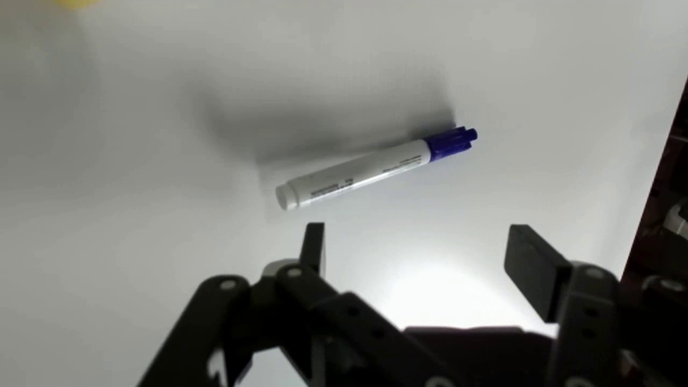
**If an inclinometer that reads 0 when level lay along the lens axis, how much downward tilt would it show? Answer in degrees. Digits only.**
50

